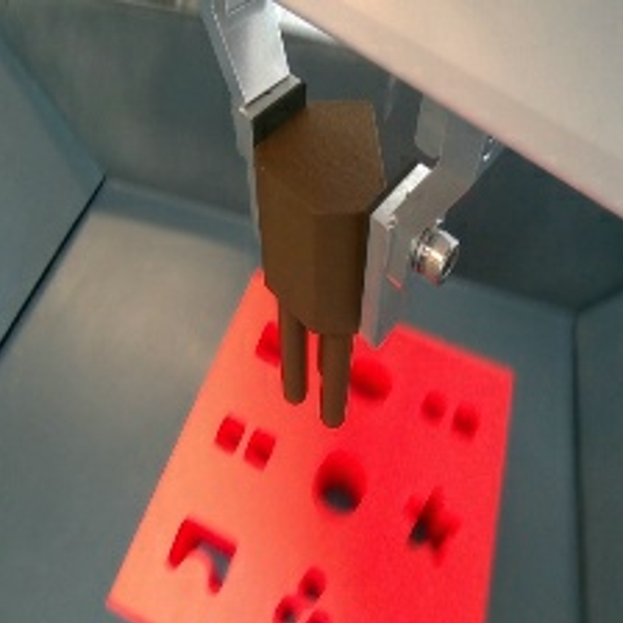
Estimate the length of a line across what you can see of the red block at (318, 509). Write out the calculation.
True size ≈ 22.8 cm
Endpoints: (173, 451), (488, 577)
Size in pixels = √((488 − 173)² + (577 − 451)²) = 339 px
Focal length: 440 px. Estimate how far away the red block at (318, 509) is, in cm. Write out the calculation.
Depth = focal length × true size / size in pixels = 440 × 22.8 / 339 = 29.6 cm
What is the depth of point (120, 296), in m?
0.443
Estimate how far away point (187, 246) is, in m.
0.472
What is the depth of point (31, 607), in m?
0.322
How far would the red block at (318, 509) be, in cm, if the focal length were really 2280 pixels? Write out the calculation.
Depth = focal length × true size / size in pixels = 2280 × 22.8 / 339 = 153.3 cm
